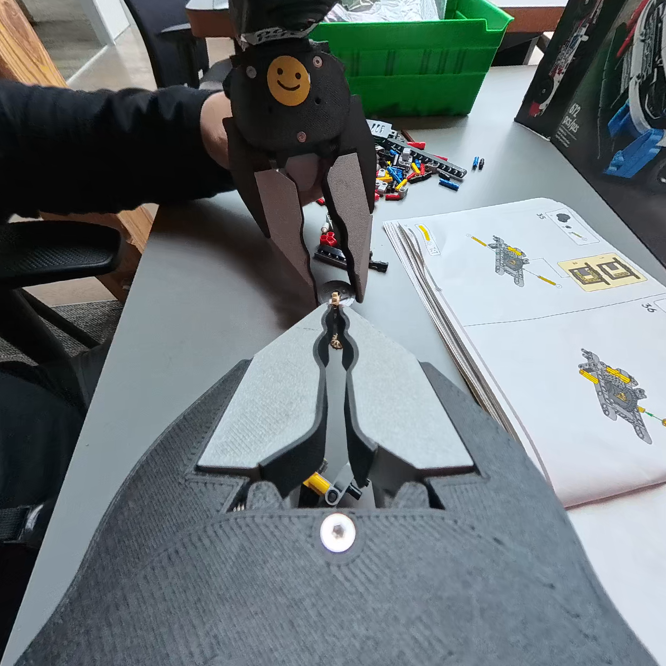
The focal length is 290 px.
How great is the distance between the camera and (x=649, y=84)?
0.889 ft

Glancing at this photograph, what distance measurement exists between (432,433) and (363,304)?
179 mm

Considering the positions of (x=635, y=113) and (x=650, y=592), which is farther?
(x=635, y=113)

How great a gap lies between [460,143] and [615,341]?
0.324 m

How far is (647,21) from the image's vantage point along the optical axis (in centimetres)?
27.0

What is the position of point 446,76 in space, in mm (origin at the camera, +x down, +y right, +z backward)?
(-351, 156, -394)

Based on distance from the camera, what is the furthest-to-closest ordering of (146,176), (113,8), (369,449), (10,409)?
1. (113,8)
2. (146,176)
3. (10,409)
4. (369,449)

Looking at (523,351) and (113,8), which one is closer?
(523,351)

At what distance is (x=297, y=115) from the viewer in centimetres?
18.0

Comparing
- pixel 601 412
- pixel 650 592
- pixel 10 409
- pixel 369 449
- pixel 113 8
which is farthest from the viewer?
pixel 113 8

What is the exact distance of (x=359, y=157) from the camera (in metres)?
0.195

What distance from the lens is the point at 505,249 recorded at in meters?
0.273

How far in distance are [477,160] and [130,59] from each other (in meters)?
4.052

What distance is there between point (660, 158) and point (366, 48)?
343 millimetres

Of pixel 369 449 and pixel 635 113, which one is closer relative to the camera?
pixel 369 449

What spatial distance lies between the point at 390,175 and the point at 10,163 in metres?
0.357

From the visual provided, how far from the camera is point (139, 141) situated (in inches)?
9.98

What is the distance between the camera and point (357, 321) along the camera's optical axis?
0.118 m

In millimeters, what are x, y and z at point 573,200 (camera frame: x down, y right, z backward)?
(-147, 269, -318)

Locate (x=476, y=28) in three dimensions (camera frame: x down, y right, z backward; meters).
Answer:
(-0.373, 0.178, -0.354)

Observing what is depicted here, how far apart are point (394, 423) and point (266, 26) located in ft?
0.588

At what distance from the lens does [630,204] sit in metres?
0.290

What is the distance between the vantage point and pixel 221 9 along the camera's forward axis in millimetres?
464
